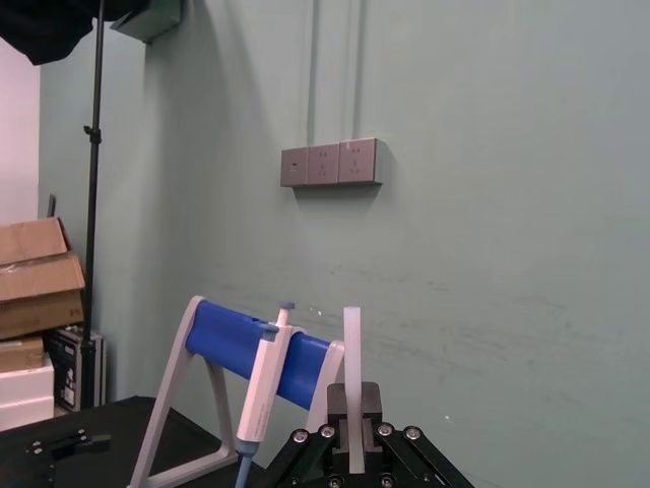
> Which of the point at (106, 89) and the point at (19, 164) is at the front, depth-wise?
point at (106, 89)
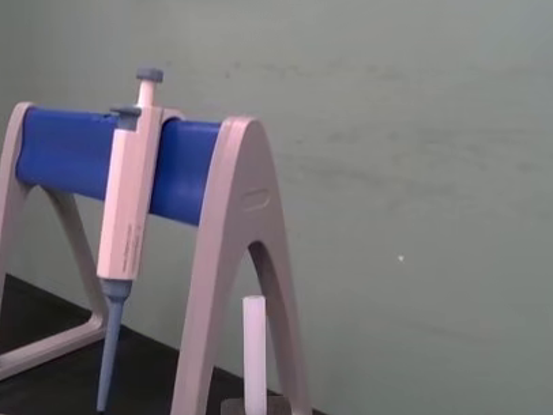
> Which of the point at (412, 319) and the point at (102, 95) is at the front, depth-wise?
point at (412, 319)
